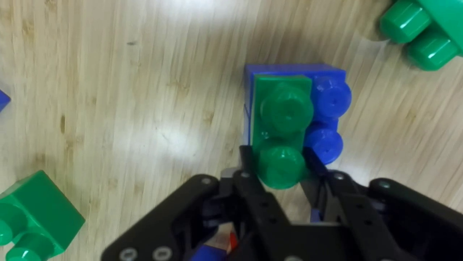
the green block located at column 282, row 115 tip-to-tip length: 6.3cm
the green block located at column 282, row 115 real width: 3.0cm
